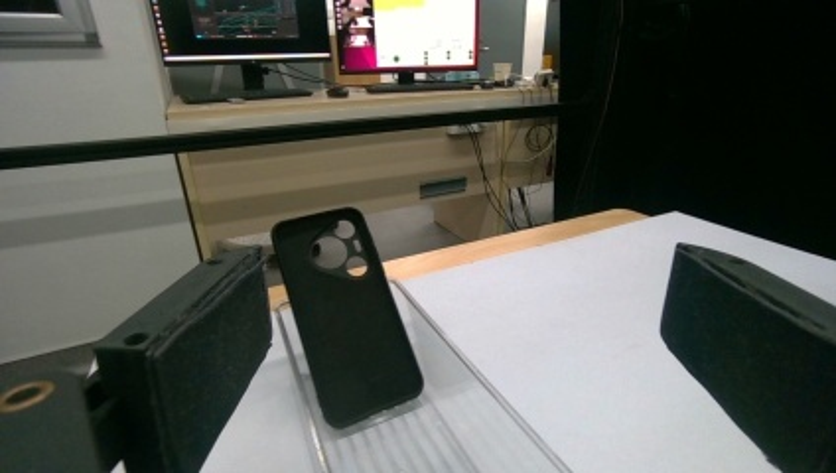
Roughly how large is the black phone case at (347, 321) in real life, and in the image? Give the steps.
Actual size ≈ 16.4 cm
Edge pixels: (312, 215), (377, 410)
Size in the image = √((377 - 312)² + (410 - 215)²) = 206 px
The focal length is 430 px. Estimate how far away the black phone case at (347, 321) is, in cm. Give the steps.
Distance = focal length · actual size / size in the image = 430 · 16.4 / 206 = 34.2 cm
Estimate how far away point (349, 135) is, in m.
1.155
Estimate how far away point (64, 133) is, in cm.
112.6
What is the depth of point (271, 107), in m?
1.341
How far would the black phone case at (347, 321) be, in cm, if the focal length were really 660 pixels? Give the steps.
Distance = focal length · actual size / size in the image = 660 · 16.4 / 206 = 52.5 cm
